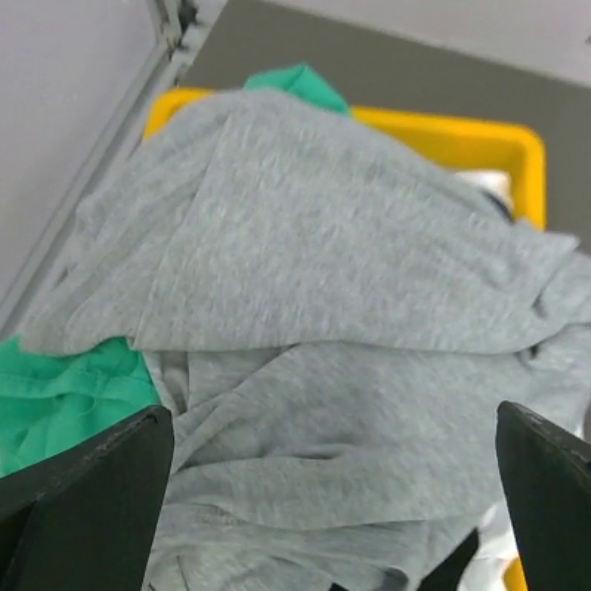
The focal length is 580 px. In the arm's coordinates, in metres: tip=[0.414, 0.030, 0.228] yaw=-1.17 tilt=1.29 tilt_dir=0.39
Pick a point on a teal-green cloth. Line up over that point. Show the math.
Teal-green cloth: pixel (30, 405)
Spot straight below the gripper: (324, 474)
Error right in the picture: about -0.123 m
Error up in the picture: about 0.030 m
Picture right, in the arm's axes = (cos(yaw), sin(yaw)) = (cos(-1.17), sin(-1.17)) = (0.390, -0.921)
Picture up, in the arm's axes = (-sin(yaw), cos(yaw)) = (0.921, 0.390)
Move = error right * picture right + error up * picture up = -0.123 * (0.390, -0.921) + 0.030 * (0.921, 0.390) = (-0.020, 0.125) m
New position = tip + move = (0.414, 0.030) + (-0.020, 0.125) = (0.394, 0.155) m
Distance to move = sqrt((-0.020)^2 + 0.125^2) = 0.127 m
Lined up before moving (within 0.02 m)? 0.127 >= 0.02, so no
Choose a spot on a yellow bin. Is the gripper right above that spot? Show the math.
Yellow bin: pixel (460, 144)
Spot straight below the gripper: (324, 474)
Error right in the picture: about 0.085 m
Error up in the picture: about 0.223 m
Picture right, in the arm's axes = (cos(yaw), sin(yaw)) = (cos(-1.17), sin(-1.17)) = (0.390, -0.921)
Picture up, in the arm's axes = (-sin(yaw), cos(yaw)) = (0.921, 0.390)
Move = error right * picture right + error up * picture up = 0.085 * (0.390, -0.921) + 0.223 * (0.921, 0.390) = (0.239, 0.009) m
New position = tip + move = (0.414, 0.030) + (0.239, 0.009) = (0.653, 0.039) m
Distance to move = sqrt(0.239^2 + 0.009^2) = 0.239 m
Lined up (within 0.02 m)? 0.239 >= 0.02, so no
